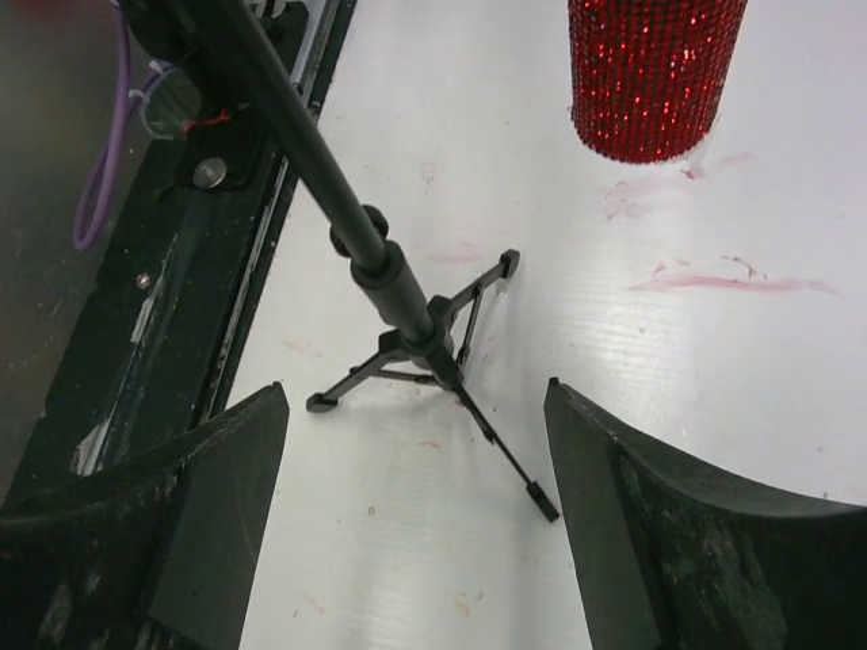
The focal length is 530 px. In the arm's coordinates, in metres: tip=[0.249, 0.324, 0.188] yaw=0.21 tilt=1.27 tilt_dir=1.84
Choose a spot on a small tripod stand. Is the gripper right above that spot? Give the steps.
Small tripod stand: pixel (224, 26)
Spot straight below the gripper: (481, 475)
Offset right in the image: about -0.016 m
Offset up in the image: about 0.047 m
Image right, in the arm's axes = (cos(yaw), sin(yaw)) = (cos(0.21), sin(0.21)) = (0.978, 0.208)
Image up, in the arm's axes = (-sin(yaw), cos(yaw)) = (-0.208, 0.978)
Move = offset right * image right + offset up * image up = -0.016 * (0.978, 0.208) + 0.047 * (-0.208, 0.978) = (-0.025, 0.043) m
New position = tip + move = (0.249, 0.324) + (-0.025, 0.043) = (0.224, 0.367) m
Length of the move = sqrt((-0.025)^2 + 0.043^2) = 0.050 m
Lined up (within 0.02 m)? 0.050 >= 0.02, so no
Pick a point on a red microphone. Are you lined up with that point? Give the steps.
Red microphone: pixel (652, 60)
Spot straight below the gripper: (481, 475)
Offset right in the image: about 0.065 m
Offset up in the image: about 0.060 m
Image right, in the arm's axes = (cos(yaw), sin(yaw)) = (cos(0.21), sin(0.21)) = (0.978, 0.208)
Image up, in the arm's axes = (-sin(yaw), cos(yaw)) = (-0.208, 0.978)
Move = offset right * image right + offset up * image up = 0.065 * (0.978, 0.208) + 0.060 * (-0.208, 0.978) = (0.051, 0.072) m
New position = tip + move = (0.249, 0.324) + (0.051, 0.072) = (0.300, 0.396) m
Length of the move = sqrt(0.051^2 + 0.072^2) = 0.088 m
Lined up (within 0.02 m)? 0.088 >= 0.02, so no
